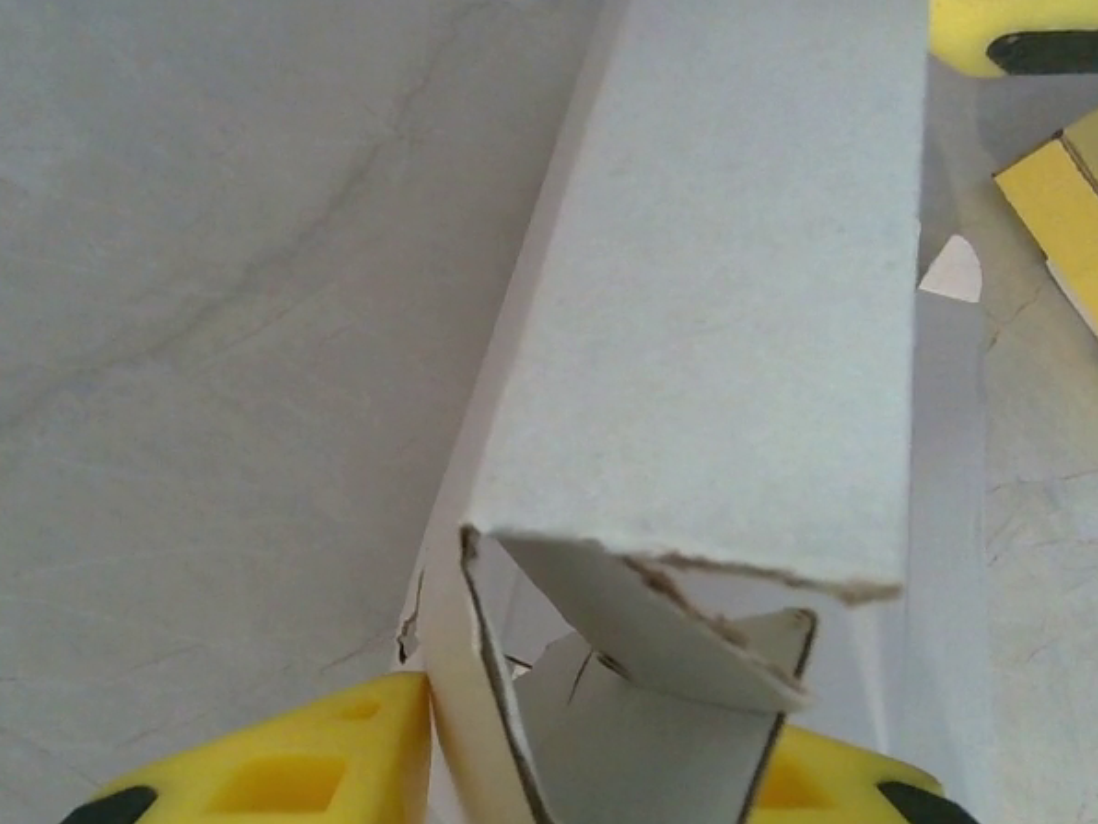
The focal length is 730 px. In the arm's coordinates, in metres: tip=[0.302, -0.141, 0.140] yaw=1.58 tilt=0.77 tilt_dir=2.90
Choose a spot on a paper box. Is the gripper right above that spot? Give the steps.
Paper box: pixel (684, 441)
Going straight down, the gripper lands at: (412, 682)
Error right in the image ≈ -0.002 m
Error up in the image ≈ 0.020 m
Image right, in the arm's axes = (cos(yaw), sin(yaw)) = (cos(1.58), sin(1.58)) = (-0.009, 1.000)
Image up, in the arm's axes = (-sin(yaw), cos(yaw)) = (-1.000, -0.009)
Move = error right · image right + error up · image up = -0.002 · (-0.009, 1.000) + 0.020 · (-1.000, -0.009) = (-0.020, -0.002) m
Goal = tip + move = (0.302, -0.141) + (-0.020, -0.002) = (0.282, -0.143) m
Length of the move = √((-0.020)² + (-0.002)²) = 0.02010 m
Lined up (within 0.02 m)? 0.02010 ≥ 0.02, so no
